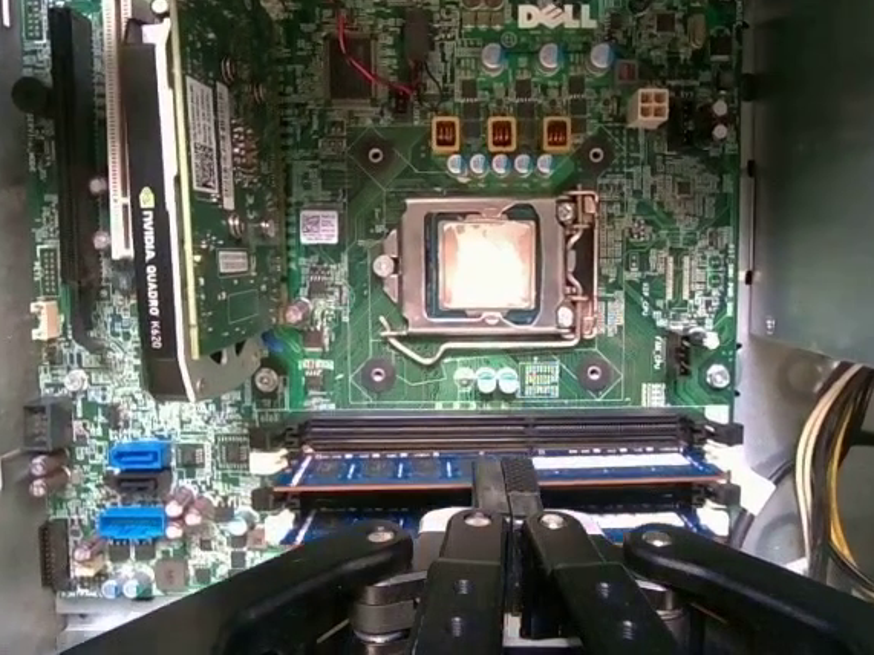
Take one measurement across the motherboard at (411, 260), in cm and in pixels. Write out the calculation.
Physical span ≈ 24.3 cm
Opposite edges: (34, 260), (735, 260)
Apparent span = 735 - 34 = 701 px
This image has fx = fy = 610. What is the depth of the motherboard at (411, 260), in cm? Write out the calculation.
Distance from the camera = focal length * physical span / apparent span = 610 * 24.3 / 701 = 21.1 cm
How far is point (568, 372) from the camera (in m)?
0.211
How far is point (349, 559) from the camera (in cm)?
10.1
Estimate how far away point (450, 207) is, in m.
0.204
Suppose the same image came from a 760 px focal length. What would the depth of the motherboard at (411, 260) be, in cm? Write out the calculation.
Distance from the camera = focal length * physical span / apparent span = 760 * 24.3 / 701 = 26.3 cm
